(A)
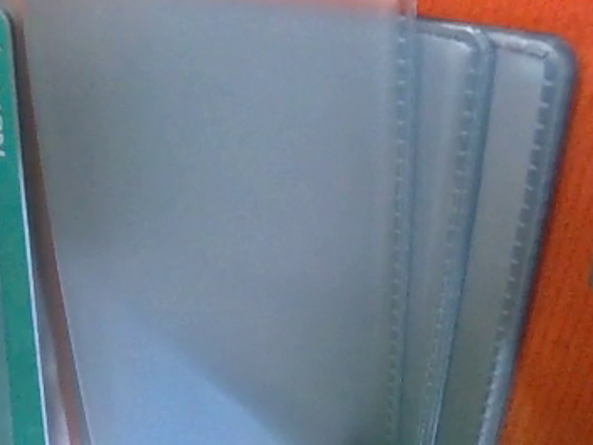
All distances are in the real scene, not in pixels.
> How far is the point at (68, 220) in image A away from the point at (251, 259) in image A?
36 mm.
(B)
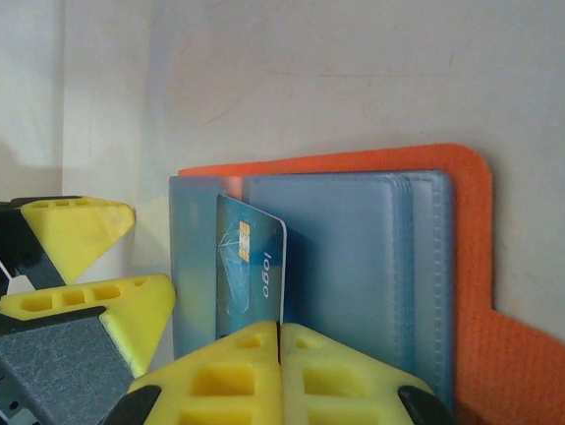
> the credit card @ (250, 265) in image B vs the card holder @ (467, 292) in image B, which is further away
The credit card.
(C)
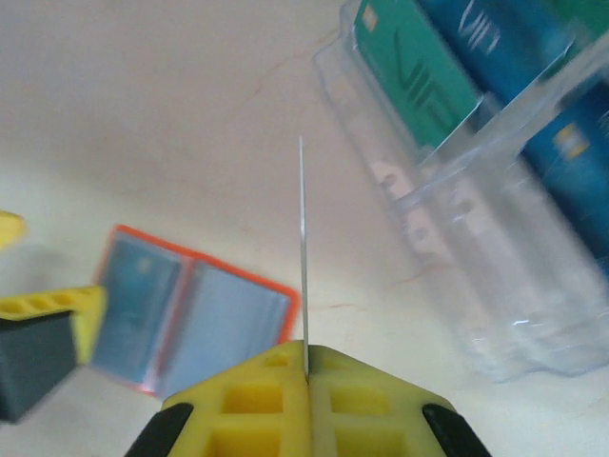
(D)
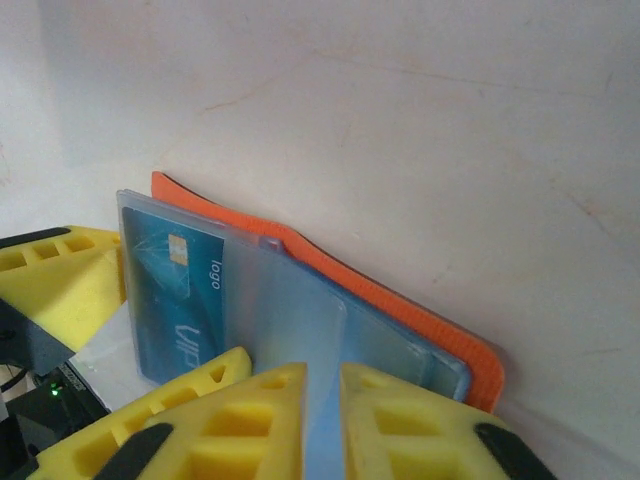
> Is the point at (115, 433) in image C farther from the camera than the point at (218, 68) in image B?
Yep.
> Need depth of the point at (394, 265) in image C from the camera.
221 mm.
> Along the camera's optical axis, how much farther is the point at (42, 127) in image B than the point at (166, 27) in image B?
357 mm.
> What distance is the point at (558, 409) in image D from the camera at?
84 mm.
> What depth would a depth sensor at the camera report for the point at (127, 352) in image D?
246 mm.
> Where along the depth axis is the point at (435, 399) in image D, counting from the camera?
72 mm.
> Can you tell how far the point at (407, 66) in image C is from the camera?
179 mm.
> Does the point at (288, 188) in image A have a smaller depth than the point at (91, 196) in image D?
Yep.
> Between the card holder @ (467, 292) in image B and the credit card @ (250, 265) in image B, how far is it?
65 mm.
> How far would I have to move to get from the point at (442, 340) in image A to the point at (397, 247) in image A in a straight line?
13 mm.
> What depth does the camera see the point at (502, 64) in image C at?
147 mm.
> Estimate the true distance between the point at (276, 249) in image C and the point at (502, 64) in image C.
157 mm.
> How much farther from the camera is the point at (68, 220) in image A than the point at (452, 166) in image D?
24 mm.
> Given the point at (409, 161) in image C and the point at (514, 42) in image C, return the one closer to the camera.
The point at (514, 42) in image C.
